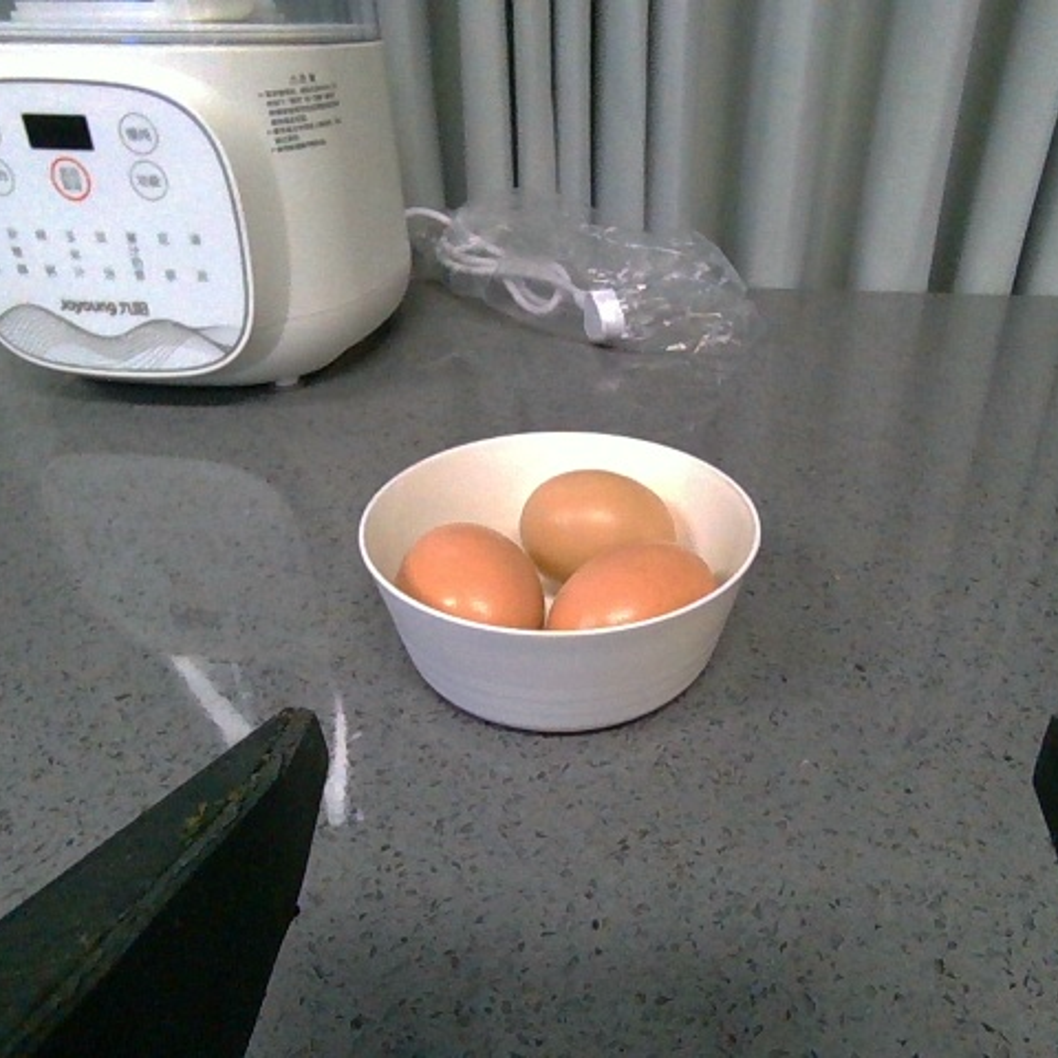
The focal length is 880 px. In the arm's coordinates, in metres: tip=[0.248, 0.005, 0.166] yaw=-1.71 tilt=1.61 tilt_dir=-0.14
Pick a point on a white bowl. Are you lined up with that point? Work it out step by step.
White bowl: at (532, 682)
Spot straight below the gripper: below the image
Error right in the image: about -0.027 m
Error up in the image: about 0.106 m
Image right, in the arm's axes = (cos(yaw), sin(yaw)) = (cos(-1.71), sin(-1.71)) = (-0.139, -0.990)
Image up, in the arm's axes = (-sin(yaw), cos(yaw)) = (0.990, -0.139)
Move = error right * image right + error up * image up = -0.027 * (-0.139, -0.990) + 0.106 * (0.990, -0.139) = (0.109, 0.012) m
Target = tip + move = (0.248, 0.005) + (0.109, 0.012) = (0.357, 0.017) m
Length of the move = sqrt(0.109^2 + 0.012^2) = 0.110 m
Lined up (within 0.02 m)? 0.110 >= 0.02, so no
